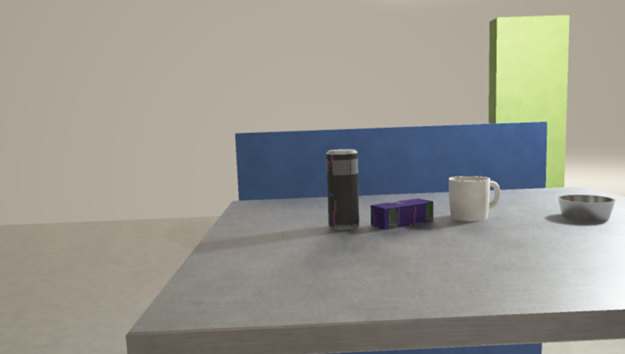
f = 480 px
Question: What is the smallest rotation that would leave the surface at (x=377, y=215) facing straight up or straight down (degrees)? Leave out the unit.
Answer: 90

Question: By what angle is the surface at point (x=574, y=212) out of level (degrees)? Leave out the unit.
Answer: 76

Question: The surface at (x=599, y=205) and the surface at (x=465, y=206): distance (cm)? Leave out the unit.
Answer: 21.5

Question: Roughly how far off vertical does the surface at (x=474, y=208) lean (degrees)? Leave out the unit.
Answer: 4

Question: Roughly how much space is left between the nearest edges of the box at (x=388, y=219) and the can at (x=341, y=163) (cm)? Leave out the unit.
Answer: 2.2

